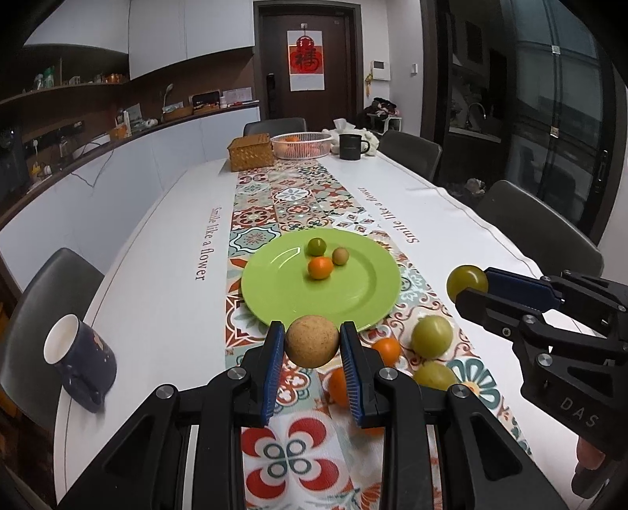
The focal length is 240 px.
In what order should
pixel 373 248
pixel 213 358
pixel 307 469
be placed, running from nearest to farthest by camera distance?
pixel 307 469
pixel 213 358
pixel 373 248

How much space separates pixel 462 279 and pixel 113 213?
143.4 centimetres

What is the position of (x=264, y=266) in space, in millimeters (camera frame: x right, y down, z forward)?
(-73, 16, 351)

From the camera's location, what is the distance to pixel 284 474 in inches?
5.69

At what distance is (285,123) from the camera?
123.5 cm

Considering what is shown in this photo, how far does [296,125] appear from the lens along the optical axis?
1235 millimetres

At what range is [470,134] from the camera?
1.694 metres

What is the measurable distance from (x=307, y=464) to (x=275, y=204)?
0.511 m

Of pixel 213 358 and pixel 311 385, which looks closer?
pixel 311 385

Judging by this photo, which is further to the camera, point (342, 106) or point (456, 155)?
point (342, 106)

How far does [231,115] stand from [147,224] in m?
1.422

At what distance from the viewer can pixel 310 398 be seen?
0.208 metres

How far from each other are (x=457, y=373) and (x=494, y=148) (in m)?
2.615

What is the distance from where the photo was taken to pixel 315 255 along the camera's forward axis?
0.376 m

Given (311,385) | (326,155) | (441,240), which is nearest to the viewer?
(311,385)

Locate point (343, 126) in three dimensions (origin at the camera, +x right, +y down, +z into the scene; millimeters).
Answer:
(127, -561, 944)

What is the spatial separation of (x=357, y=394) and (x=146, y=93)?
2.450m

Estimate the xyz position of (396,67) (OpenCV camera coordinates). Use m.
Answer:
(0.757, -1.743, 1.646)

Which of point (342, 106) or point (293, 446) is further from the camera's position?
point (342, 106)

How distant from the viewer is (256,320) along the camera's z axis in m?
0.290

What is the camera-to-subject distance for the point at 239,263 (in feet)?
1.258

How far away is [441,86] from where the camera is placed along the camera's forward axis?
4.495 ft

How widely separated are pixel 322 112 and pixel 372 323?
7.776 ft
